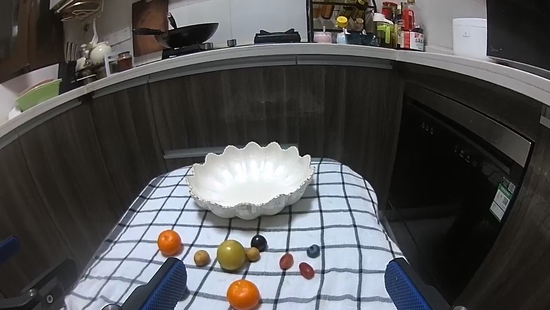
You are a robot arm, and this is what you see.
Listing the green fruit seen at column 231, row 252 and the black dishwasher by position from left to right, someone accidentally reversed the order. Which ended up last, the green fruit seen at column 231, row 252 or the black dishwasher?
the green fruit
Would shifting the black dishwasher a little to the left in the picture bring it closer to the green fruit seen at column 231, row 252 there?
yes
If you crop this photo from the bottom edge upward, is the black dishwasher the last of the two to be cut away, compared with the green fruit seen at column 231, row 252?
yes
